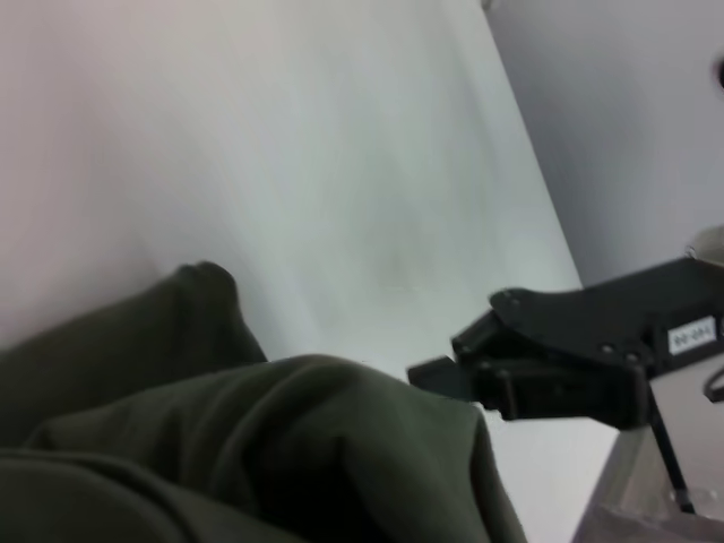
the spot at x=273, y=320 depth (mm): 321
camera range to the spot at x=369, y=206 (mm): 401
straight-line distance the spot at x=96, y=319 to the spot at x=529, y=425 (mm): 340
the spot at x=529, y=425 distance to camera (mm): 490
